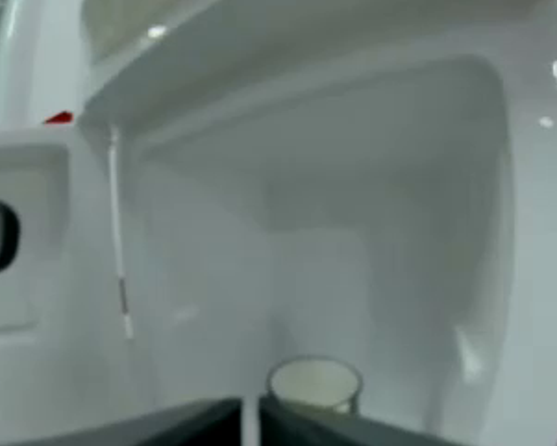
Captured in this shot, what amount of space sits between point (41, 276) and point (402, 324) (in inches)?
13.15

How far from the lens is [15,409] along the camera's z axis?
0.496ft

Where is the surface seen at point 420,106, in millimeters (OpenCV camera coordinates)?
(76, -63, 142)

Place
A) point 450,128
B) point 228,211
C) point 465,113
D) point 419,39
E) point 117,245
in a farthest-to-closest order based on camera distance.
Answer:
1. point 228,211
2. point 117,245
3. point 450,128
4. point 465,113
5. point 419,39

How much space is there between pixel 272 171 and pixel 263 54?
0.150m

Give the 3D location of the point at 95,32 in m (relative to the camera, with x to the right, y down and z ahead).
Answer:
(-0.104, -0.119, 0.133)

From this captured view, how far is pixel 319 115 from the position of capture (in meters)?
0.166

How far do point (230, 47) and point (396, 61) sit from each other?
0.078 m

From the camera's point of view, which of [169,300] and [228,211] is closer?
[169,300]

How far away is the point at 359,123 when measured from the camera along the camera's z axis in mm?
175

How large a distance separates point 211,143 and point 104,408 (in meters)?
0.251

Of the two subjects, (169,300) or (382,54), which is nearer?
(382,54)

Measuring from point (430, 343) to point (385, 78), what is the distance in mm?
229

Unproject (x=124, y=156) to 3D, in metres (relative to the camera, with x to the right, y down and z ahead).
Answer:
(-0.121, -0.057, 0.204)

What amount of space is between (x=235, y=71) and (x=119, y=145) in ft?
0.389

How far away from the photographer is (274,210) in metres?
0.321

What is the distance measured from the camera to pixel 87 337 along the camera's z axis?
192 millimetres

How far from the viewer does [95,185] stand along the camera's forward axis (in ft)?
0.630

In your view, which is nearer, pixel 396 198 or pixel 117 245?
pixel 117 245

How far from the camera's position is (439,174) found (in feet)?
0.752

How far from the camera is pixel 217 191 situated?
26.8cm

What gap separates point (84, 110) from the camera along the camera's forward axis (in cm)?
16.8

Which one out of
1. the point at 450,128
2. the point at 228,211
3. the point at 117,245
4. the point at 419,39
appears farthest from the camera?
the point at 228,211
